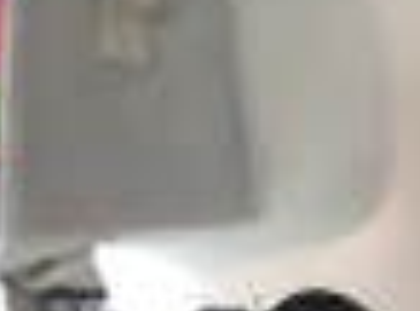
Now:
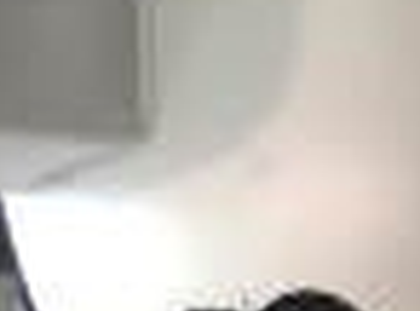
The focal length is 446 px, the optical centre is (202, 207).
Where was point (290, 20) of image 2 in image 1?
[368, 169]
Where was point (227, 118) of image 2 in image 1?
[318, 230]
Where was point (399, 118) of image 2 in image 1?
out of view
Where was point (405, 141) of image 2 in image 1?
out of view
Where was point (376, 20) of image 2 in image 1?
out of view
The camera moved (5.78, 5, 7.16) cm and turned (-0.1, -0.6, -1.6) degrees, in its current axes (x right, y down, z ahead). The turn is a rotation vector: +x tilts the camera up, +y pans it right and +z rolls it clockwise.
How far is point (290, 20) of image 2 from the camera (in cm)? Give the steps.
Match in image 1: (368, 169)
Lens distortion: too large to triangulate
Estimated depth ≈ 15.3 cm
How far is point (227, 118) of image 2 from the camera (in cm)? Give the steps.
Match in image 1: (318, 230)
Lens distortion: small
With the camera's turn undone = (318, 230) rotated by (0.1, 0.6, 1.6) degrees = (322, 233)
Disparity in y = 233 - 118 = 115 px
Pixels from centre = 233 - 207 = 26 px
Depth = (focal length × move down - pixels from centre × move ahead) / disparity = (446 × 5 - 26 × 7.16) / 115 = (2230 - 186.16) / 115 = 2043.84 / 115 = 17.8 cm
